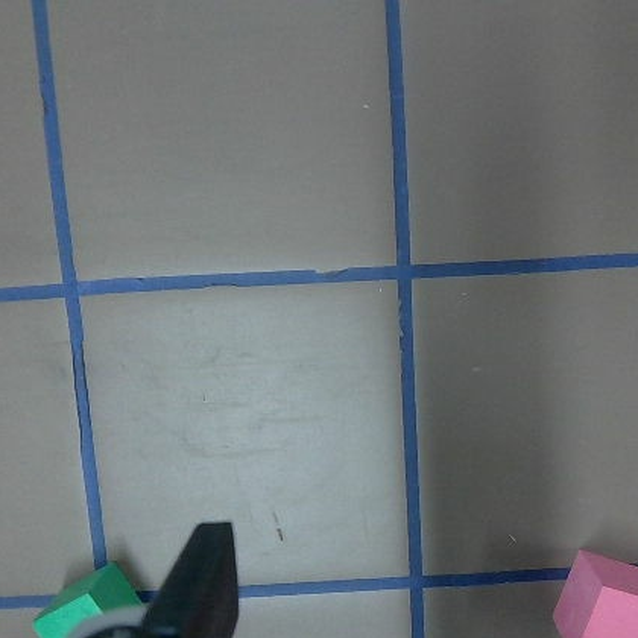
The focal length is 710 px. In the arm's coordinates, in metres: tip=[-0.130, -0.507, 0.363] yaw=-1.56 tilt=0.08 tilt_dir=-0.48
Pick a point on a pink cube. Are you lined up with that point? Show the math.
Pink cube: at (608, 622)
Spot straight below the gripper: (404, 350)
Offset right in the picture ≈ 0.136 m
Offset up in the picture ≈ -0.184 m
Picture right, in the arm's axes = (cos(yaw), sin(yaw)) = (cos(-1.56), sin(-1.56)) = (0.011, -1.000)
Picture up, in the arm's axes = (-sin(yaw), cos(yaw)) = (1.000, 0.011)
Move = offset right × picture right + offset up × picture up = 0.136 × (0.011, -1.000) + (-0.184) × (1.000, 0.011) = (-0.183, -0.138) m
Goal = tip + move = (-0.130, -0.507) + (-0.183, -0.138) = (-0.313, -0.645) m
Length of the move = √((-0.183)² + (-0.138)²) = 0.229 m
Lined up (within 0.02 m)? 0.229 ≥ 0.02, so no
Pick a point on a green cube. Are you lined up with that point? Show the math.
Green cube: at (105, 591)
Spot straight below the gripper: (404, 350)
Offset right in the picture ≈ -0.217 m
Offset up in the picture ≈ -0.168 m
Picture right, in the arm's axes = (cos(yaw), sin(yaw)) = (cos(-1.56), sin(-1.56)) = (0.011, -1.000)
Picture up, in the arm's axes = (-sin(yaw), cos(yaw)) = (1.000, 0.011)
Move = offset right × picture right + offset up × picture up = -0.217 × (0.011, -1.000) + (-0.168) × (1.000, 0.011) = (-0.170, 0.215) m
Goal = tip + move = (-0.130, -0.507) + (-0.170, 0.215) = (-0.300, -0.292) m
Length of the move = √((-0.170)² + 0.215²) = 0.274 m
Lined up (within 0.02 m)? 0.274 ≥ 0.02, so no
